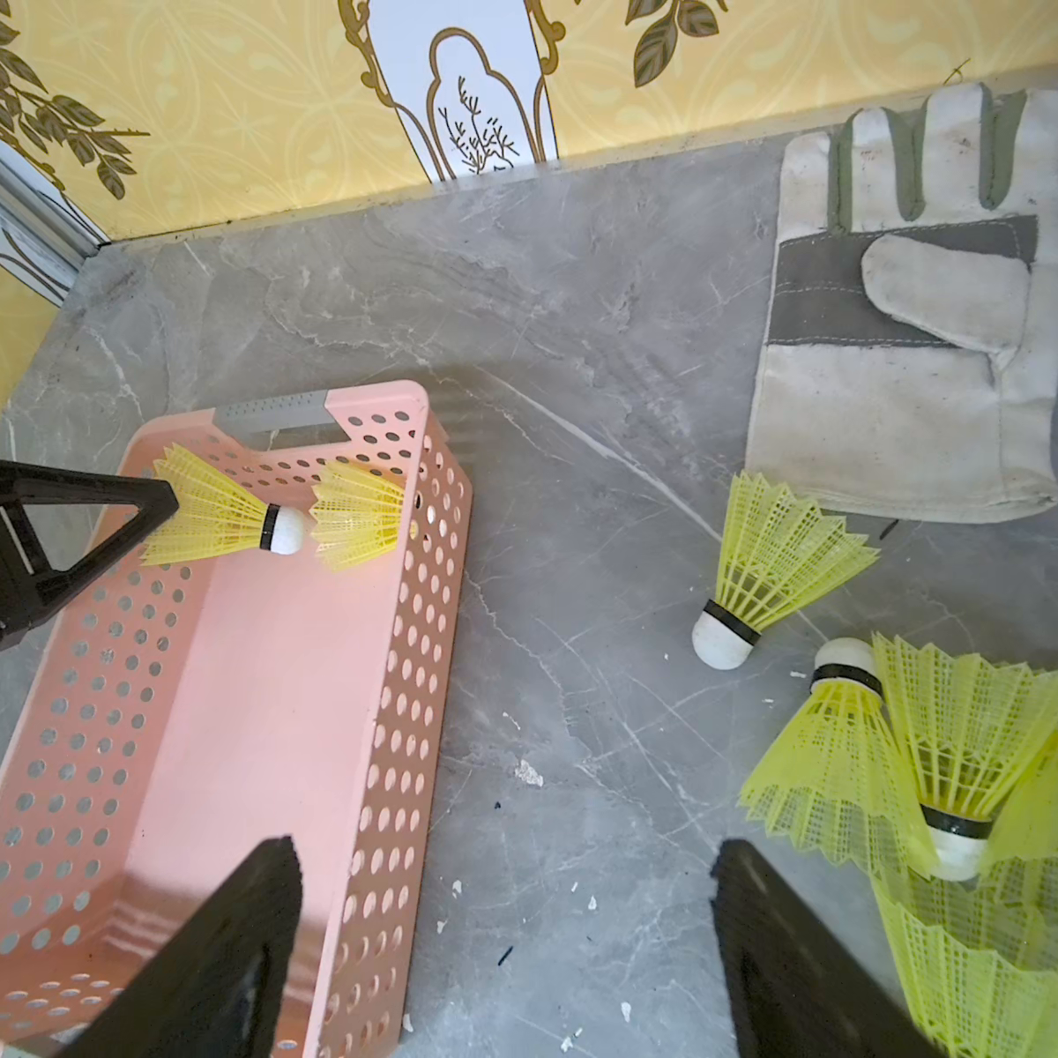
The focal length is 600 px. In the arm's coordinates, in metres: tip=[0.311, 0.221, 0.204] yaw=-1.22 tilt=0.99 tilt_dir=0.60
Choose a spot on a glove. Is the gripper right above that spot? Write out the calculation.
Glove: at (922, 270)
Going straight down, the gripper lands at: (653, 871)
Error right in the image ≈ 0.174 m
Error up in the image ≈ 0.265 m
Image right, in the arm's axes = (cos(yaw), sin(yaw)) = (cos(-1.22), sin(-1.22)) = (0.344, -0.939)
Image up, in the arm's axes = (-sin(yaw), cos(yaw)) = (0.939, 0.344)
Move = error right * image right + error up * image up = 0.174 * (0.344, -0.939) + 0.265 * (0.939, 0.344) = (0.309, -0.072) m
Goal = tip + move = (0.311, 0.221) + (0.309, -0.072) = (0.620, 0.149) m
Distance to move = sqrt(0.309^2 + (-0.072)^2) = 0.317 m
Lined up (within 0.02 m)? 0.317 >= 0.02, so no
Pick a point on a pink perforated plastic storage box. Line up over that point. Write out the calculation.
Pink perforated plastic storage box: at (234, 714)
Going straight down, the gripper lands at: (653, 871)
Error right in the image ≈ -0.240 m
Error up in the image ≈ 0.077 m
Image right, in the arm's axes = (cos(yaw), sin(yaw)) = (cos(-1.22), sin(-1.22)) = (0.344, -0.939)
Image up, in the arm's axes = (-sin(yaw), cos(yaw)) = (0.939, 0.344)
Move = error right * image right + error up * image up = -0.240 * (0.344, -0.939) + 0.077 * (0.939, 0.344) = (-0.010, 0.252) m
Goal = tip + move = (0.311, 0.221) + (-0.010, 0.252) = (0.301, 0.473) m
Distance to move = sqrt((-0.010)^2 + 0.252^2) = 0.252 m
Lined up before the move (within 0.02 m)? 0.252 >= 0.02, so no
